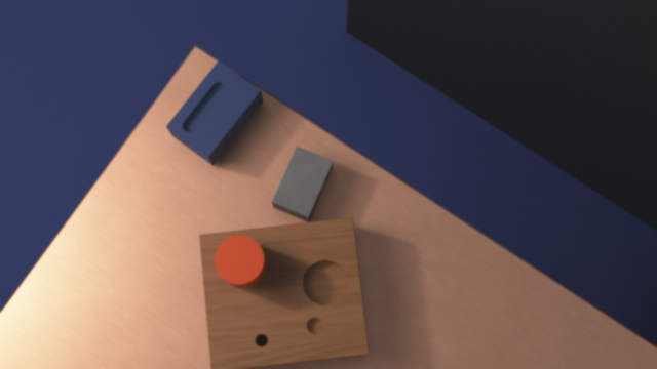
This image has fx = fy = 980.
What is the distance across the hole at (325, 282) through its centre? approximately 5 centimeters
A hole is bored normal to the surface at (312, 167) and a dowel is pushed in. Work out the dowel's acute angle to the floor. approximately 90 deg
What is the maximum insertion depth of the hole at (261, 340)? approximately 2 centimeters
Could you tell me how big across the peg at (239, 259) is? approximately 5 centimeters
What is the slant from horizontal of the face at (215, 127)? approximately 0 deg
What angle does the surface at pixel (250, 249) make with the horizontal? approximately 0 deg
